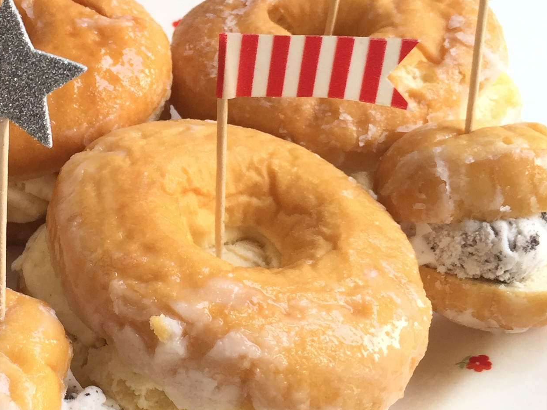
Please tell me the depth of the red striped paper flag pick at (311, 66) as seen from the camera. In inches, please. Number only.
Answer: 16.2
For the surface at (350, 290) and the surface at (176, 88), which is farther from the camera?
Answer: surface at (176, 88)
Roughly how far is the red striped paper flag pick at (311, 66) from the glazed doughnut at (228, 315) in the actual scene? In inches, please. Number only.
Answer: 2.2
